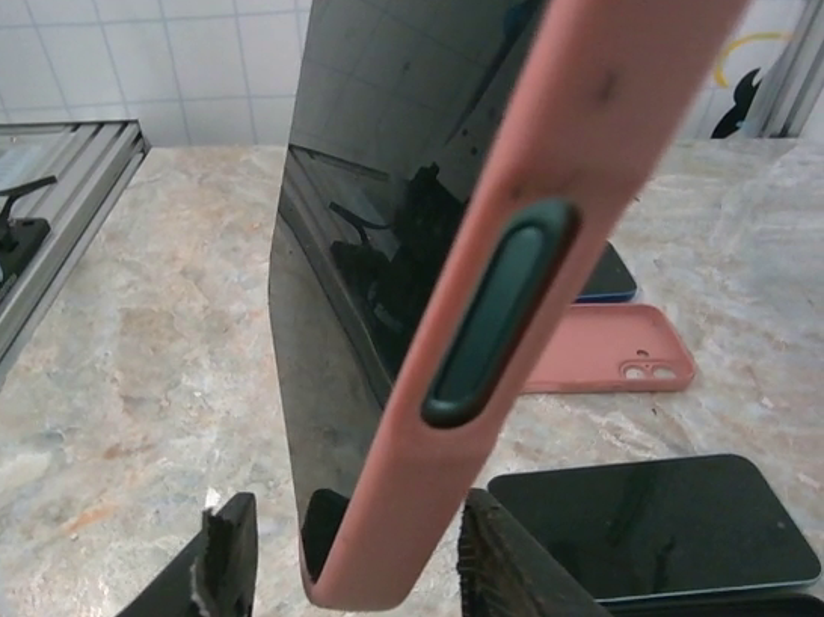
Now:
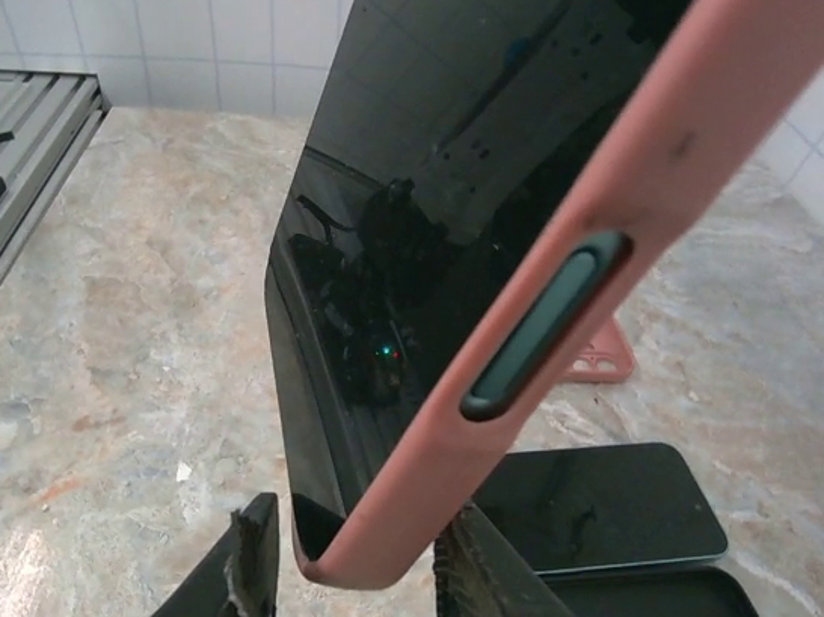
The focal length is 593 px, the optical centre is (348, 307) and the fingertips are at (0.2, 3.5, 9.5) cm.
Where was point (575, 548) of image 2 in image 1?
[649, 575]
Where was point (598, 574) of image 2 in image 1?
[671, 601]
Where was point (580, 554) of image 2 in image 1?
[648, 580]
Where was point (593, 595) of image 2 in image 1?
out of view
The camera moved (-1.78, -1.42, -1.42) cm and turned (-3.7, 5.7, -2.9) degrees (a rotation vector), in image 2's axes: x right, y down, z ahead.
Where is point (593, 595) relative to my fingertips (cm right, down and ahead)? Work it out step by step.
Match in image 1: out of view, so can't triangulate
Depth by eye ≈ 29.8 cm
Right of the camera ≈ 12.5 cm
Down from the camera ≈ 14.7 cm
Offset = (right, down, depth) − fingertips = (12.5, 14.7, 29.8) − (0.2, 3.5, 9.5) = (12.3, 11.2, 20.3) cm
Between the fingers? no
